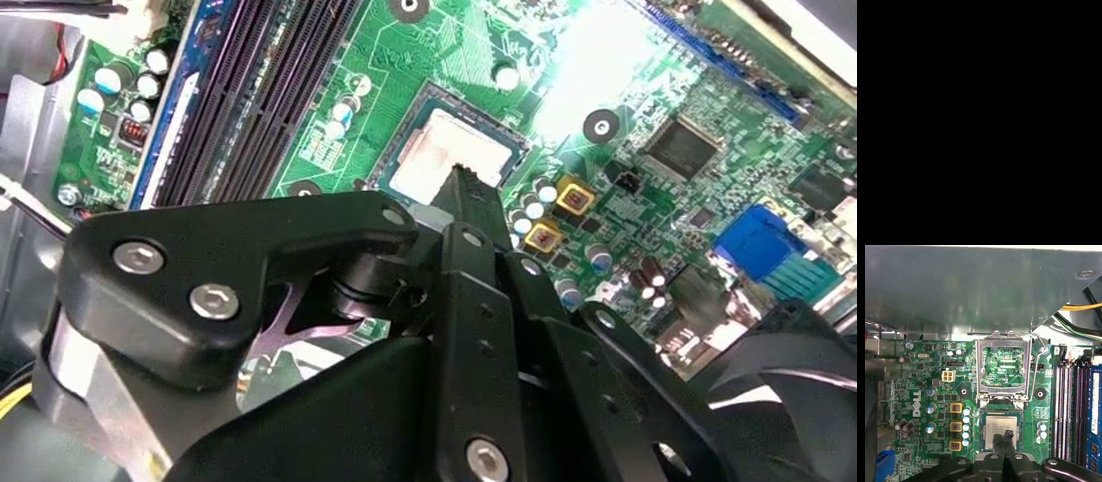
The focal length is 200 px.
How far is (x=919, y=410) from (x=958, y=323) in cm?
9.9

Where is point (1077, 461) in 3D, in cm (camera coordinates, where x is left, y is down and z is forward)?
(-9.1, 9.4, 18.3)

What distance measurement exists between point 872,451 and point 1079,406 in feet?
0.586

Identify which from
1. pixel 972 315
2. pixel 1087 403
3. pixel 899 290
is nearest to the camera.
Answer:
pixel 899 290

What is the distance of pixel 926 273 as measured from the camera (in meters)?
0.070

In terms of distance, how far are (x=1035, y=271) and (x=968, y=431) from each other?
0.162m

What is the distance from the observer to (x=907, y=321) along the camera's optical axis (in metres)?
0.155

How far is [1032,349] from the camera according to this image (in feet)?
0.627

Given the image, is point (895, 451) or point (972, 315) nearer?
point (972, 315)

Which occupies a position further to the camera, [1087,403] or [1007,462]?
[1087,403]

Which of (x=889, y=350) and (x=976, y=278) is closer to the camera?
(x=976, y=278)

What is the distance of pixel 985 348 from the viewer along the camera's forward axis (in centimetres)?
19.4

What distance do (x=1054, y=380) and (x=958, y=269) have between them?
0.155m

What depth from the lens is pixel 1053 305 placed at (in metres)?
0.098

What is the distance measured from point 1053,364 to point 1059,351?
14 mm

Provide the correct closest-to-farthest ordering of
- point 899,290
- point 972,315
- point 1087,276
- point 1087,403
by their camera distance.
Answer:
1. point 1087,276
2. point 899,290
3. point 972,315
4. point 1087,403

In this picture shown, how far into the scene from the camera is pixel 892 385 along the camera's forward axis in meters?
0.197

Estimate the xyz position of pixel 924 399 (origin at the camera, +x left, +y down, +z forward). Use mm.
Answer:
(58, 36, 195)

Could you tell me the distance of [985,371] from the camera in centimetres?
19.3

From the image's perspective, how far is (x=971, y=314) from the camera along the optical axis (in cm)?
12.3

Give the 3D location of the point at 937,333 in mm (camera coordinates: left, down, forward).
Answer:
(46, -31, 201)

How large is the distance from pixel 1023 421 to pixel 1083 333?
0.340 feet

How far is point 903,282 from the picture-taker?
7.8 cm
